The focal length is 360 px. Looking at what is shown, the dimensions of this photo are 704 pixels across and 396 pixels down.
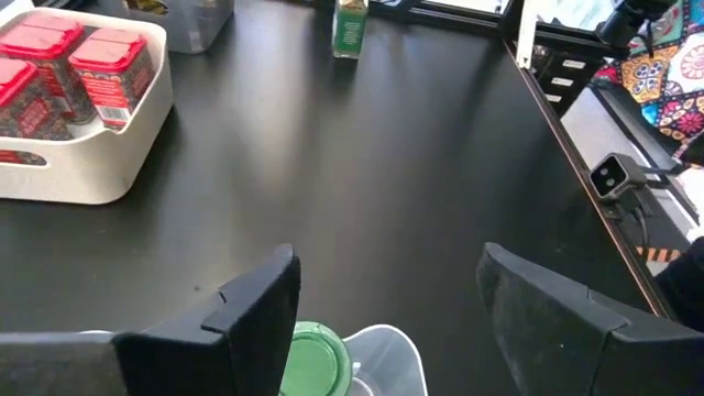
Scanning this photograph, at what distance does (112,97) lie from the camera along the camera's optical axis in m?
0.343

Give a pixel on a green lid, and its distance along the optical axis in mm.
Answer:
[314,358], 164 mm

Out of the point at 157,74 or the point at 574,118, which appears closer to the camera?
the point at 157,74

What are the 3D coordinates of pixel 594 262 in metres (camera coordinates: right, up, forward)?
(0.256, -0.063, 0.378)

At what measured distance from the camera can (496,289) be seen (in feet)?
0.306

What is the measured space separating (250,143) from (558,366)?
0.381m

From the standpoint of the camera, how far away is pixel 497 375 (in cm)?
28.5

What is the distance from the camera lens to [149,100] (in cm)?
34.8

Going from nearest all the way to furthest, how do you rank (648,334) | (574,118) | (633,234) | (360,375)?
1. (648,334)
2. (360,375)
3. (633,234)
4. (574,118)

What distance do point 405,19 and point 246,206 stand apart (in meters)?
0.519

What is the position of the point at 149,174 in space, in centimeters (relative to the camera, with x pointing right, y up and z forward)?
(-20.5, 2.9, 35.2)

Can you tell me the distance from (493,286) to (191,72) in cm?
48.9

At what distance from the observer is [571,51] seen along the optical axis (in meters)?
0.722

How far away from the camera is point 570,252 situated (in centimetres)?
38.1

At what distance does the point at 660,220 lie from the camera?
1.680m

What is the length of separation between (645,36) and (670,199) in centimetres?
142.4

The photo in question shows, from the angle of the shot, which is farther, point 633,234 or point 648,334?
point 633,234

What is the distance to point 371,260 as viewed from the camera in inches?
13.13
